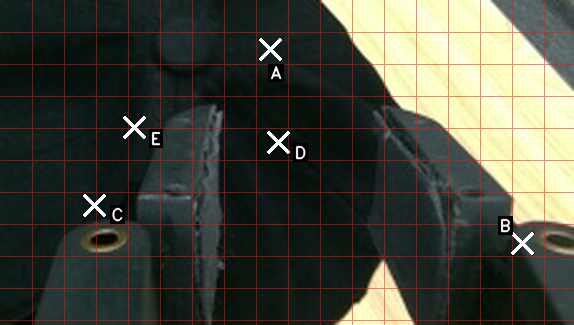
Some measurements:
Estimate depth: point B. Approx. 2.8 inches.
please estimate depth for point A Approx. 6.4 inches.
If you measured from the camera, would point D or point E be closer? Point E.
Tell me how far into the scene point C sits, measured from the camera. Approx. 5.8 inches.
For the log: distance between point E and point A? Approx. 2.1 inches.
